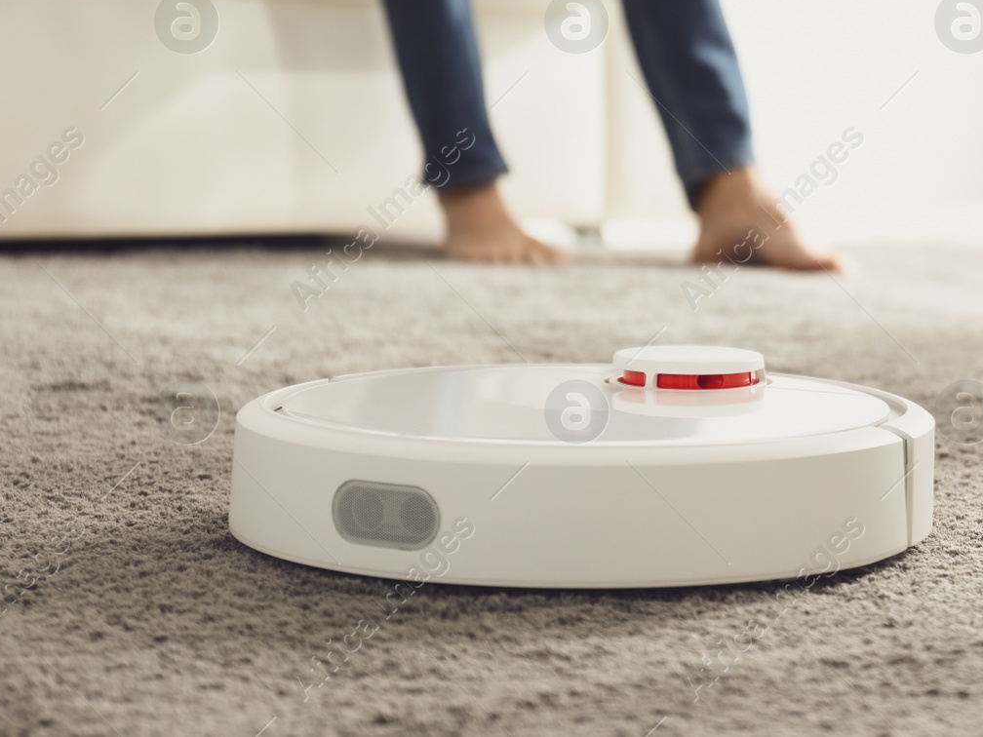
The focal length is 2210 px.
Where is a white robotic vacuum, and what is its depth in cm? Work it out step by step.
Position in the image: (581, 472)
Opposite edges: (231, 479), (930, 472)
Size in pixels = sqrt((930 - 231)^2 + (479 - 472)^2) = 699 px
Actual size ≈ 36.7 cm
Distance = focal length * actual size / size in pixels = 2210 * 36.7 / 699 = 116.0 cm
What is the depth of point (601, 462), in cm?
113.7
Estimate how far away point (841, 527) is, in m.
1.170
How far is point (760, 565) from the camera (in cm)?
115.9
